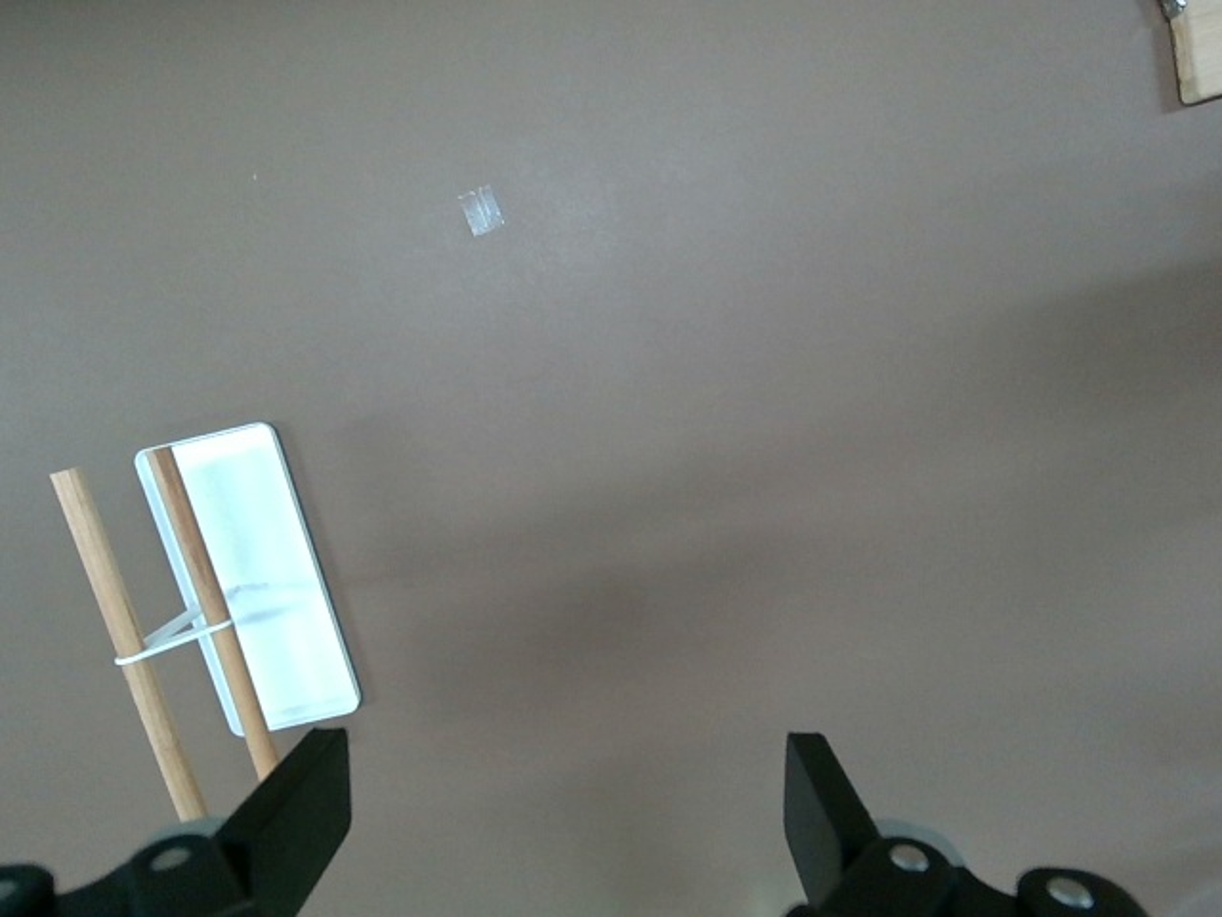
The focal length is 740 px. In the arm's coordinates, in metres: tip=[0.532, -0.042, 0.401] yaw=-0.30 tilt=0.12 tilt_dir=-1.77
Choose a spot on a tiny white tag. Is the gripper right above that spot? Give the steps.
Tiny white tag: at (482, 209)
Spot straight below the gripper: (596, 440)
Error right in the picture ≈ -0.076 m
Error up in the picture ≈ 0.169 m
Picture right, in the arm's axes = (cos(yaw), sin(yaw)) = (cos(-0.30), sin(-0.30)) = (0.955, -0.296)
Picture up, in the arm's axes = (-sin(yaw), cos(yaw)) = (0.296, 0.955)
Move = error right × picture right + error up × picture up = -0.076 × (0.955, -0.296) + 0.169 × (0.296, 0.955) = (-0.023, 0.184) m
Target = tip + move = (0.532, -0.042) + (-0.023, 0.184) = (0.509, 0.142) m
Length of the move = √((-0.023)² + 0.184²) = 0.185 m
Lined up (within 0.02 m)? 0.185 ≥ 0.02, so no
